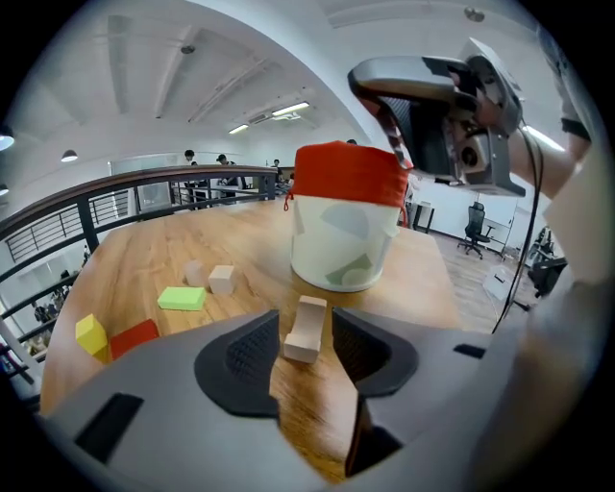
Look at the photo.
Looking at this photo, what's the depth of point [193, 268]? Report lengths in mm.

177

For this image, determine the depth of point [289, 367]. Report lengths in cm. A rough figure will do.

11

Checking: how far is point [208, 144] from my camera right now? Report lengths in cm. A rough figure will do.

422

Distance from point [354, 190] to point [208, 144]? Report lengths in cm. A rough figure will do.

653

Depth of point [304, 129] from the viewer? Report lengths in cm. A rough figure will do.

407

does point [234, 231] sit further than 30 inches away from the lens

No

